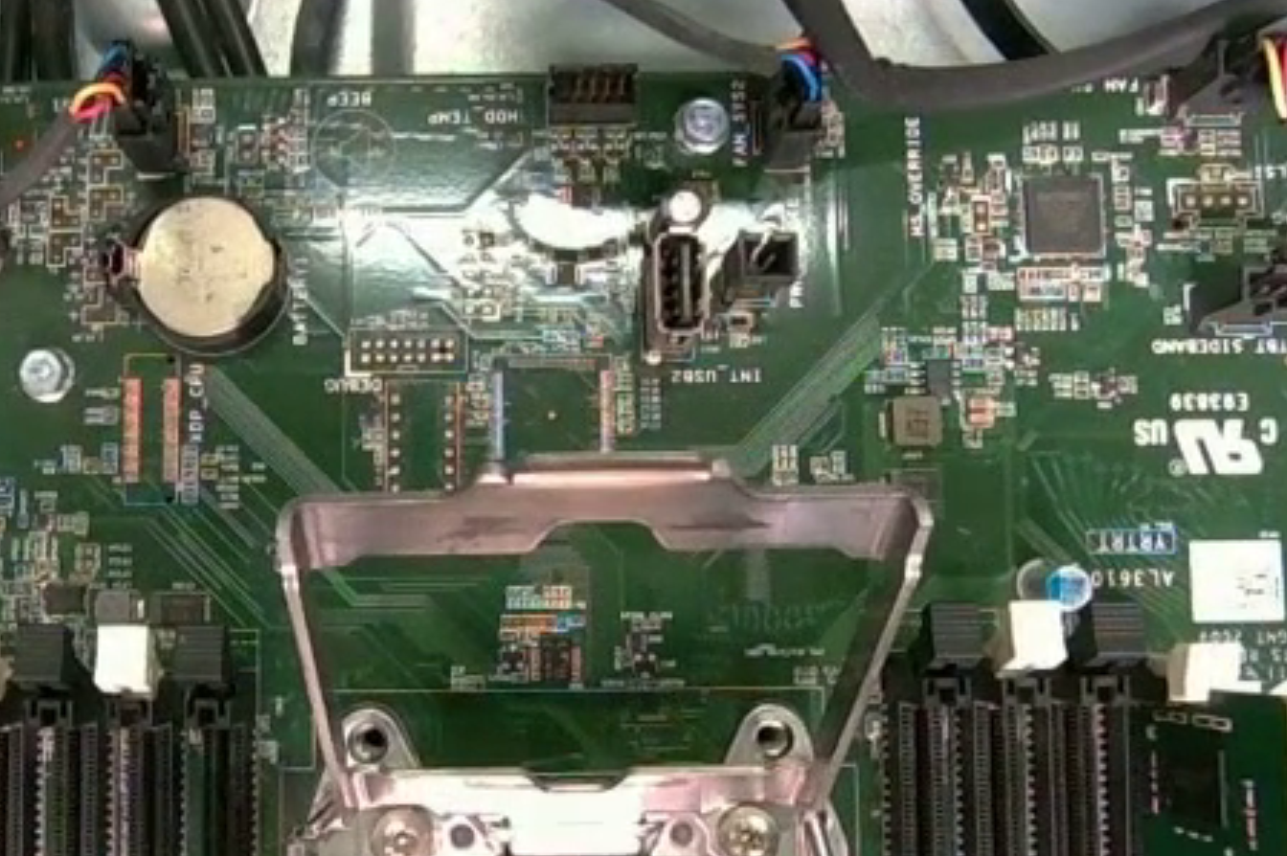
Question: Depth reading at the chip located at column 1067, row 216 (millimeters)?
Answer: 162 mm

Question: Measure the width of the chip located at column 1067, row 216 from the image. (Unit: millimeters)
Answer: 11 mm

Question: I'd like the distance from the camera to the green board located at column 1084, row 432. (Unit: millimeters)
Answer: 161 mm

